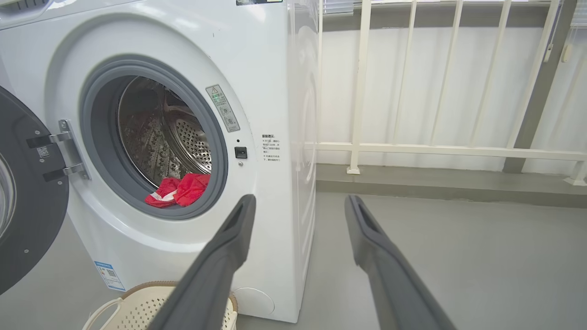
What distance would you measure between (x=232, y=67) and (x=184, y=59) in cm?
9.3

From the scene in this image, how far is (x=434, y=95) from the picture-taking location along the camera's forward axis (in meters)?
1.165

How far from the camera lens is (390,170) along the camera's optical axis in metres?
1.357

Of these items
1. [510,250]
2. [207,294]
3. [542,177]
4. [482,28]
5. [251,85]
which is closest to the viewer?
[207,294]

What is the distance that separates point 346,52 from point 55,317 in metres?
1.562

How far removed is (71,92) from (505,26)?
5.036ft

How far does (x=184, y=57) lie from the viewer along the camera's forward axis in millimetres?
360

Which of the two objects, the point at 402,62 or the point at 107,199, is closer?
the point at 107,199

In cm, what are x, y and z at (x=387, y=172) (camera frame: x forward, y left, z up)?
(133.2, -56.7, 6.0)

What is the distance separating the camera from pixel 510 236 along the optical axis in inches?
33.71

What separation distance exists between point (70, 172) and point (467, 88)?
5.206ft

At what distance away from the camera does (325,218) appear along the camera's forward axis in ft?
3.381

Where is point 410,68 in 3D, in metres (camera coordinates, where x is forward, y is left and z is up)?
(1.148, -0.614, 0.593)

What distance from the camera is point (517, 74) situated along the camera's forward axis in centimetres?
108.7

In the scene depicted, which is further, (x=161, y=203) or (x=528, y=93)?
(x=528, y=93)

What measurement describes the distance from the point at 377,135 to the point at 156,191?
3.814ft

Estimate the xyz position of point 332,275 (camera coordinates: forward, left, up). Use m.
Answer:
(0.727, -0.132, -0.304)

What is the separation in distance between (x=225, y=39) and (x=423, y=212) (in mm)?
1076

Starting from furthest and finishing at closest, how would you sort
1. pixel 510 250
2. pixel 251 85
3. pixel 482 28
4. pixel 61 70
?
pixel 482 28 → pixel 510 250 → pixel 61 70 → pixel 251 85

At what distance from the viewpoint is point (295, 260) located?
48.0 centimetres

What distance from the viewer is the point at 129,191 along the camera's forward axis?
51.6 centimetres

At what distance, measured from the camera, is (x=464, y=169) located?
1327mm

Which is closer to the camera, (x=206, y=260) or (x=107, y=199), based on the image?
(x=206, y=260)
